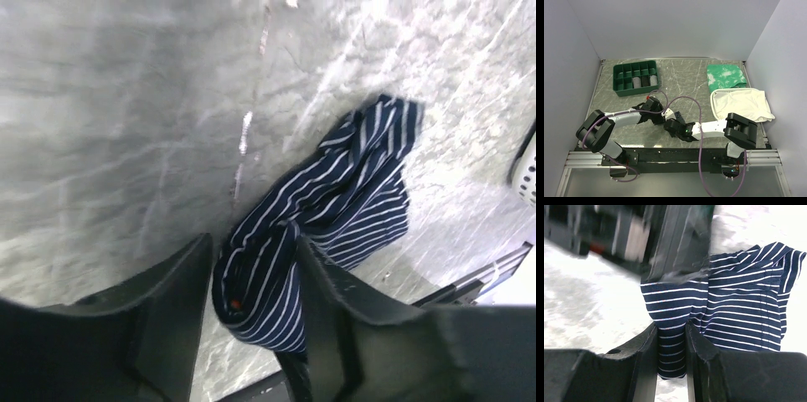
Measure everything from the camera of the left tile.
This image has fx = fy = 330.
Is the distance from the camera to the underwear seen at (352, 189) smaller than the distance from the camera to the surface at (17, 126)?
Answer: No.
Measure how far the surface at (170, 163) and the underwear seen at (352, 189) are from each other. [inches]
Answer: About 3.6 in, straight-line.
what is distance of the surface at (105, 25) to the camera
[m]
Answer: Maybe 0.091 m.
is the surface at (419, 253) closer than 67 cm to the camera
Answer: Yes.
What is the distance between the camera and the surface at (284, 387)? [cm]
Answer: The camera is 29.4 cm from the surface at (284, 387).
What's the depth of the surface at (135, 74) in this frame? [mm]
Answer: Roughly 101 mm from the viewpoint.
